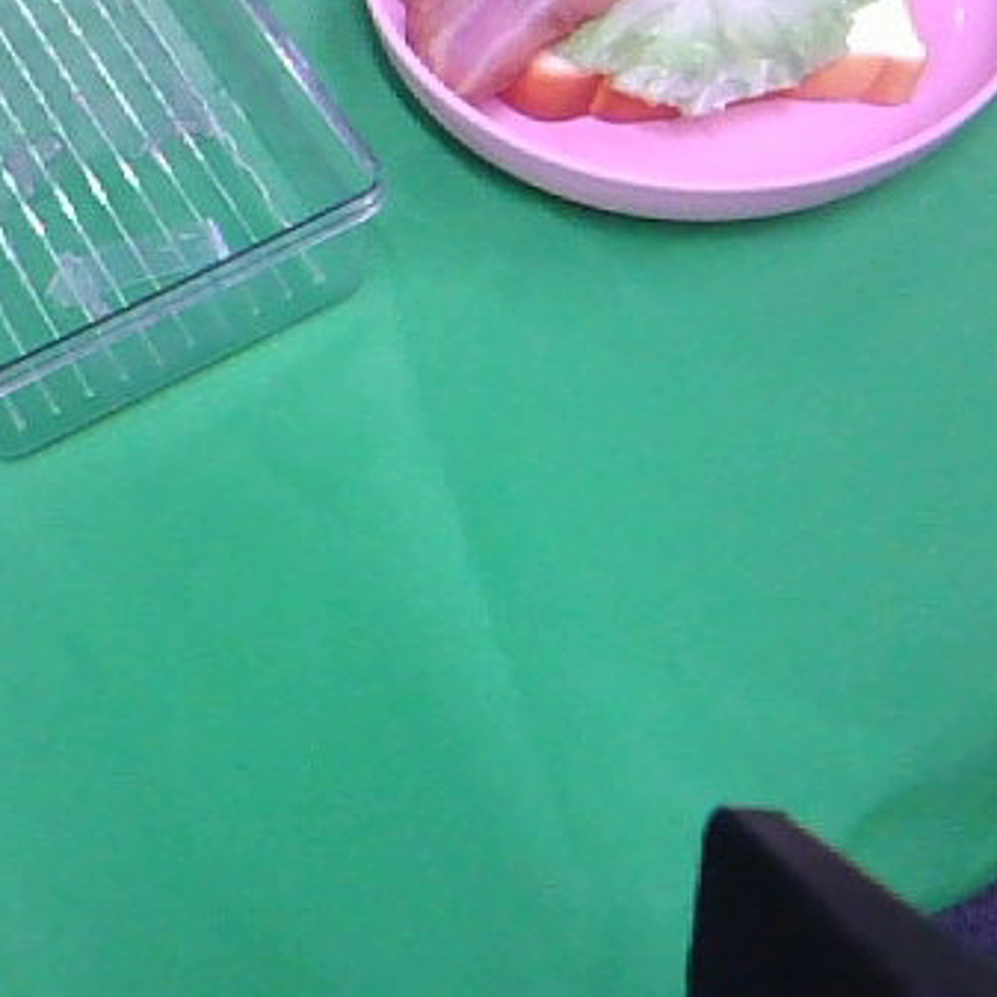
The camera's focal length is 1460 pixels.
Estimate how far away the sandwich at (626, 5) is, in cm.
43.6
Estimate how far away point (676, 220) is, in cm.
44.1
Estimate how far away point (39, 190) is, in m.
0.453
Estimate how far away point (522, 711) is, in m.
0.379
